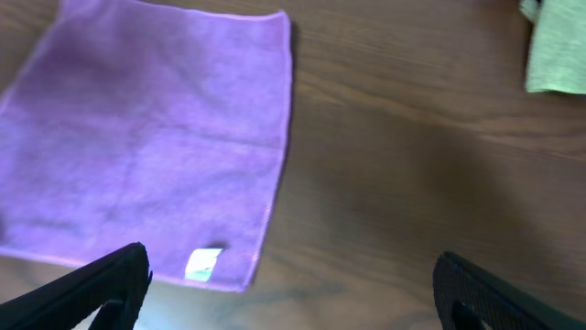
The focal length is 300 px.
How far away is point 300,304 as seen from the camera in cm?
25.1

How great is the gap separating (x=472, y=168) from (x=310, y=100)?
0.180 m

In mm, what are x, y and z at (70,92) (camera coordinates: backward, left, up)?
(-311, 233, 76)

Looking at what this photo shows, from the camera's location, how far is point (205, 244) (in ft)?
0.860

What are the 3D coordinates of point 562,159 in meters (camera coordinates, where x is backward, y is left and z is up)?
(-0.307, -0.285, 0.005)

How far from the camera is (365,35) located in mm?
356

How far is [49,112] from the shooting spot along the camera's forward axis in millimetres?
302

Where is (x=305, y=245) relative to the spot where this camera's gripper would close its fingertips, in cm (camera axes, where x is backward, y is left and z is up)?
(-17.4, -1.4, -3.9)

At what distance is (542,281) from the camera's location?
264 millimetres

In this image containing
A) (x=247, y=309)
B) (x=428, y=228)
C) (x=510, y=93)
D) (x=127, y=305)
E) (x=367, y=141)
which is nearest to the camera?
(x=127, y=305)

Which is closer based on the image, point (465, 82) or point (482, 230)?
point (482, 230)

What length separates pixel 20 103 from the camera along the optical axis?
30.6 centimetres

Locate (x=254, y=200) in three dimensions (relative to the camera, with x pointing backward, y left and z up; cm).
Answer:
(-27.6, 3.4, -3.4)

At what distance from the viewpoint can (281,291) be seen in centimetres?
25.4

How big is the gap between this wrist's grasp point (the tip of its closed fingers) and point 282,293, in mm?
177

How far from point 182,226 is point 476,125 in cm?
31.7

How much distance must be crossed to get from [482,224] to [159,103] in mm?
342

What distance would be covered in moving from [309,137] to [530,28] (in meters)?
0.321

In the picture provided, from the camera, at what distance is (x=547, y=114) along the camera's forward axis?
1.070ft

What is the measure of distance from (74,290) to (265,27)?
33.9 centimetres

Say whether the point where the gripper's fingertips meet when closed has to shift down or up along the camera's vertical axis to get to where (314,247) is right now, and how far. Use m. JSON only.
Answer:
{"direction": "down", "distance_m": 0.040}

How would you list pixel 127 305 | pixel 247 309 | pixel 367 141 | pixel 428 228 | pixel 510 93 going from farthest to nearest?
pixel 510 93 > pixel 367 141 > pixel 428 228 > pixel 247 309 > pixel 127 305

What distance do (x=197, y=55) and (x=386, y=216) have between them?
0.265 m

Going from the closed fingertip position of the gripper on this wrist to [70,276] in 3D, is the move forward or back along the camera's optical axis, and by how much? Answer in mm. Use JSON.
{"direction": "back", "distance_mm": 25}

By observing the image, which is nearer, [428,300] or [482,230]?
[428,300]

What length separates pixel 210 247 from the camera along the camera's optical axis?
0.857 feet

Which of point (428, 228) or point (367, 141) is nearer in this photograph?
point (428, 228)
